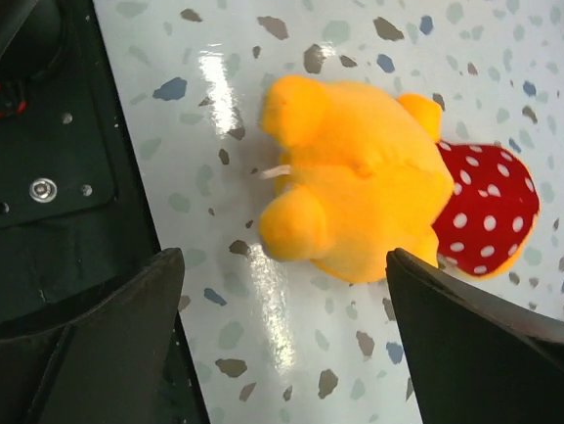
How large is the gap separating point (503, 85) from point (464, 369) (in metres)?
0.309

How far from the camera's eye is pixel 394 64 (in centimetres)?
28.3

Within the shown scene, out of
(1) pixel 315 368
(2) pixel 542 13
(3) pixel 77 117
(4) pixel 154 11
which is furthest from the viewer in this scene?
(2) pixel 542 13

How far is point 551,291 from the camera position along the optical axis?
1.087 feet

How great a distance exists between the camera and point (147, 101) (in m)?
0.229

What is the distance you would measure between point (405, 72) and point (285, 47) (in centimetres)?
9.5

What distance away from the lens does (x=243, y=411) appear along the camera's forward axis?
24.6 cm

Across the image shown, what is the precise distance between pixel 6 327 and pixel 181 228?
0.524ft

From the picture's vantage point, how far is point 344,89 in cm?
19.9

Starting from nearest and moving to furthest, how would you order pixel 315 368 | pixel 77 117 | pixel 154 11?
1. pixel 77 117
2. pixel 154 11
3. pixel 315 368

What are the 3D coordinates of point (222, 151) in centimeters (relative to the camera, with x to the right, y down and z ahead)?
(-3.8, -3.8, 24.3)

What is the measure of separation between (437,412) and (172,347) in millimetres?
171

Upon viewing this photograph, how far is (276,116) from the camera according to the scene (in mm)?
185

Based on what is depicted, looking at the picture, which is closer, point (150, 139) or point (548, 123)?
point (150, 139)

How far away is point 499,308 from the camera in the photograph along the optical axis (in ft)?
0.280

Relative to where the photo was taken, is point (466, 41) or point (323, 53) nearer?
point (323, 53)

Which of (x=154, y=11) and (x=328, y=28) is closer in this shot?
(x=154, y=11)

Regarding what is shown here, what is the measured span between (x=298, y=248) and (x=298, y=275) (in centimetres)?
7.9

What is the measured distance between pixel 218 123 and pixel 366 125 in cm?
10.0

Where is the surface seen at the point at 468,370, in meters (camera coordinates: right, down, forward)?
(0.040, 0.034, 0.082)

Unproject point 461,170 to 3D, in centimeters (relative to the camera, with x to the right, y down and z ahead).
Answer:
(10.6, -2.4, 22.4)

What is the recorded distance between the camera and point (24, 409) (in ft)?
0.208

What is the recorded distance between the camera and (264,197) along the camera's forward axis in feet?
0.824
